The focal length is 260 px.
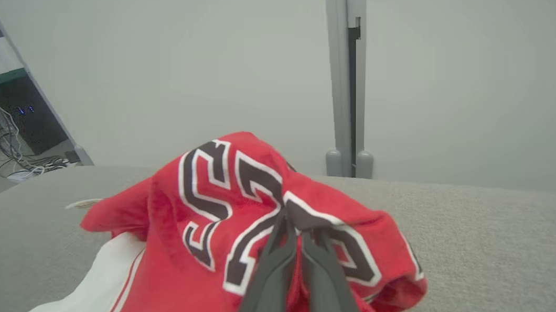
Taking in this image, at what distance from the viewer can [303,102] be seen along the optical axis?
1.975 ft

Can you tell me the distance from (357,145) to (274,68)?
0.834ft

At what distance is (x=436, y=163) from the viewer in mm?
540

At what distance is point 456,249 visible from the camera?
177 mm

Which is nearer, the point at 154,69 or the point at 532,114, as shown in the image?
the point at 532,114

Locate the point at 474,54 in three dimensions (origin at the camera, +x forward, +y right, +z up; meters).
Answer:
(0.432, 0.330, 0.172)

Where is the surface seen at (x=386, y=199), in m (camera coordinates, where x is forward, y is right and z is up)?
(0.251, 0.109, -0.043)

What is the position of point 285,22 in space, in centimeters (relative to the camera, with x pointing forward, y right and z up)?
(53.9, 1.4, 25.9)

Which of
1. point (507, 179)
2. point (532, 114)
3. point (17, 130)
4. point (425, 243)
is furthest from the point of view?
point (17, 130)

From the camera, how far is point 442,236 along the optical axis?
0.628ft

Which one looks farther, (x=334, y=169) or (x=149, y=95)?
(x=149, y=95)

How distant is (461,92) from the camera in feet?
1.52

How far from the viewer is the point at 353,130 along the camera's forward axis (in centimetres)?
60.7

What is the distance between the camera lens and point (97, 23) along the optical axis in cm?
71.8

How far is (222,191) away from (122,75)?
31.99 inches

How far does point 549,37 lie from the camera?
0.38 meters

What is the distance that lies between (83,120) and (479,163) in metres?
1.19

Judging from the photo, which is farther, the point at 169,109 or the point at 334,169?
the point at 169,109

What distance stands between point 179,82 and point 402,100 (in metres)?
0.55

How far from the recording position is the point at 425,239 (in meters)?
0.19

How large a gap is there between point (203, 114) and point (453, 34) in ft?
1.92

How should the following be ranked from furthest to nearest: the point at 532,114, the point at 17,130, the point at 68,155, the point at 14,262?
1. the point at 17,130
2. the point at 68,155
3. the point at 532,114
4. the point at 14,262

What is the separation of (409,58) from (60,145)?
216.4 cm
